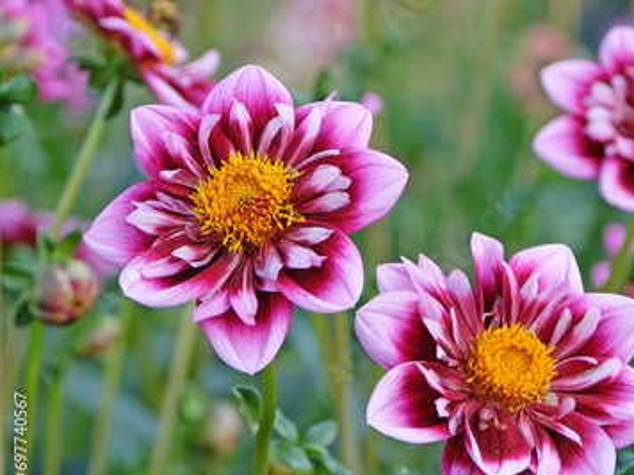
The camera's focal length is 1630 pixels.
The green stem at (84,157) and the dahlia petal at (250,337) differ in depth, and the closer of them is the dahlia petal.
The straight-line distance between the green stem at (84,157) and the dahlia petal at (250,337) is 0.12 m.
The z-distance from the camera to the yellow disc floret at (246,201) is 0.41 m.
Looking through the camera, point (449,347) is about 0.41 m away.
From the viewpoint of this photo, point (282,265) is 0.41 m away.
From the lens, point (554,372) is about 0.42 m away.
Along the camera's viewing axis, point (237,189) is 0.41 m out.
